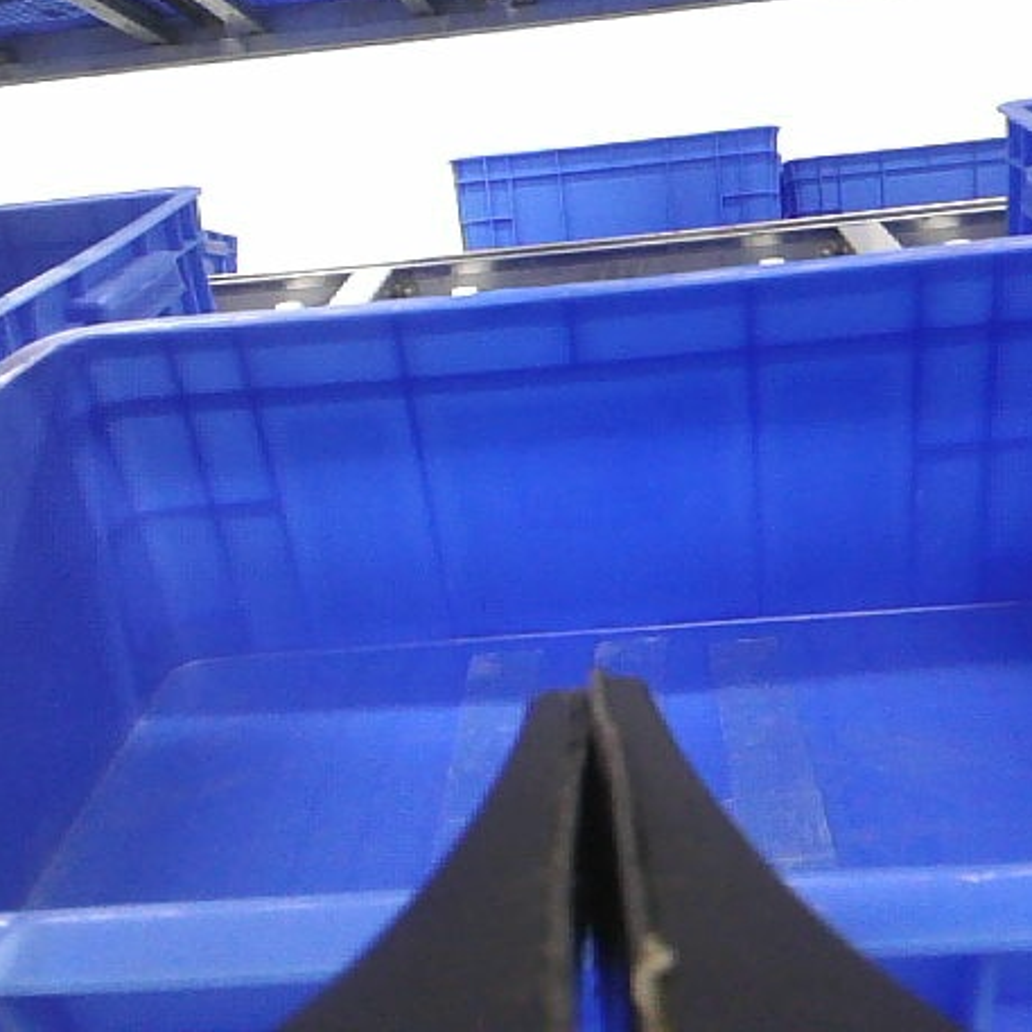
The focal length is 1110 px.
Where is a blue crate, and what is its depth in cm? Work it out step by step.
Position in the image: (714, 179)
Opposite edges: (459, 206), (778, 172)
Size in the image = sqrt((778 - 459)**2 + (206 - 172)**2) = 321 px
Actual size ~ 42.7 cm
Distance from the camera = focal length * actual size / size in the image = 1110 * 42.7 / 321 = 147.7 cm
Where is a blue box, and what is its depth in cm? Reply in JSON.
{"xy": [929, 525], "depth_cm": 46.7}
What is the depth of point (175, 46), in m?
2.086
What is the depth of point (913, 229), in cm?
108.5
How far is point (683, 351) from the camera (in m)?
0.438
